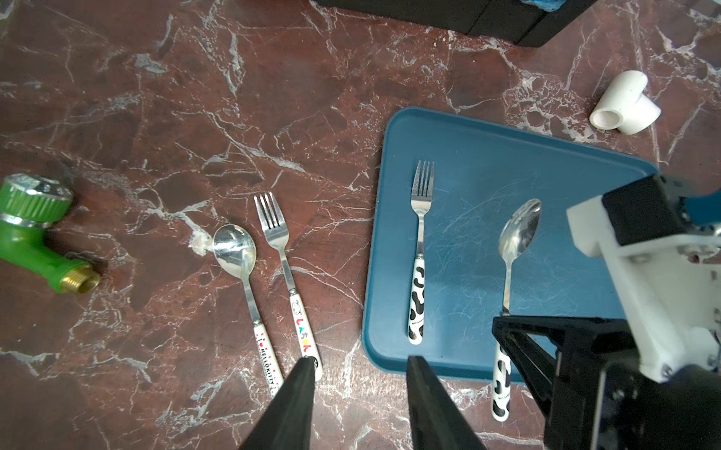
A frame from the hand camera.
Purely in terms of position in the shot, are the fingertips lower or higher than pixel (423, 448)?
The fingertips are higher in the shot.
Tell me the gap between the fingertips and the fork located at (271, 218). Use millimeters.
The fork located at (271, 218) is 196mm away.
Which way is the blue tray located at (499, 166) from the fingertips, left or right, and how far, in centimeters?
It's 16.8cm right.
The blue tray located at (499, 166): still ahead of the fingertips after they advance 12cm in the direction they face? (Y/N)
Y.
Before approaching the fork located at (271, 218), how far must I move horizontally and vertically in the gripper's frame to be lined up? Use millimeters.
You'd move 91mm left and 24mm down.
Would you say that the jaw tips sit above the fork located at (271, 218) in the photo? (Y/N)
N.
